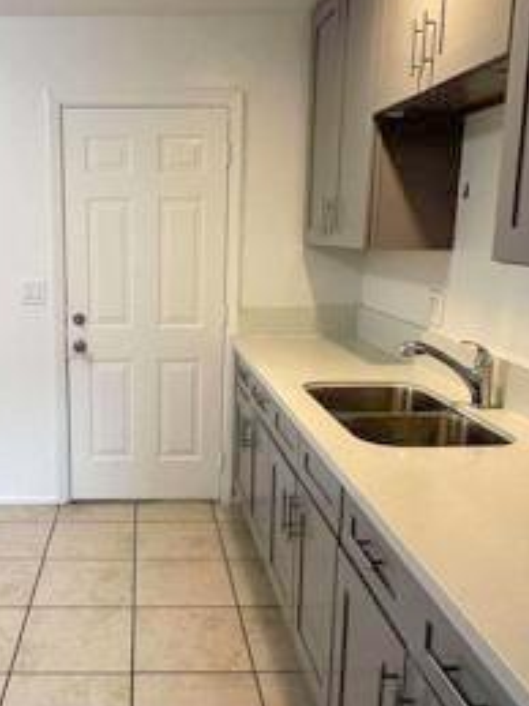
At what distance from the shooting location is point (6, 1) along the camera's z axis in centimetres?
287

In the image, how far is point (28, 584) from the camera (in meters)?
2.71

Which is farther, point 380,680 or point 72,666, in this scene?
point 72,666

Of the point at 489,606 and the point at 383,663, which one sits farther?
the point at 383,663

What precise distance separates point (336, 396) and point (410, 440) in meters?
0.36

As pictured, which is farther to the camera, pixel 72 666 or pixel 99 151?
pixel 99 151

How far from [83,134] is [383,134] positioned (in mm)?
1515

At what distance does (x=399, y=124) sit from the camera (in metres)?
2.53

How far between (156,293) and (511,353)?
5.83ft

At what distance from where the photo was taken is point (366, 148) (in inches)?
101

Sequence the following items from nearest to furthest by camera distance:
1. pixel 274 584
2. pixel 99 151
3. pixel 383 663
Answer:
1. pixel 383 663
2. pixel 274 584
3. pixel 99 151

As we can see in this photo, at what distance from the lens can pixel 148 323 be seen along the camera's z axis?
3439mm

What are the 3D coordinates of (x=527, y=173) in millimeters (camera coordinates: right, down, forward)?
(519, -370, 1527)

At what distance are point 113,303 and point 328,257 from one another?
113cm

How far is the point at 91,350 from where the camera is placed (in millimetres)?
3415

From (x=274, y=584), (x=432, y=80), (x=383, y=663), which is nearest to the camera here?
(x=383, y=663)

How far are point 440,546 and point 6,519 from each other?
2.69m

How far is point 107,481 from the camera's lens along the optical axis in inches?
140

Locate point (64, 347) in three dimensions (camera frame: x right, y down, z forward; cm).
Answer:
(-107, -3, 338)

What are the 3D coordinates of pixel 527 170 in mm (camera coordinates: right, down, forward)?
(519, -376, 1527)

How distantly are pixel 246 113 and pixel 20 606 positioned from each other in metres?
2.49

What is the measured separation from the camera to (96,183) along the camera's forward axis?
3272 millimetres

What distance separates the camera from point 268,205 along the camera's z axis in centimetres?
347
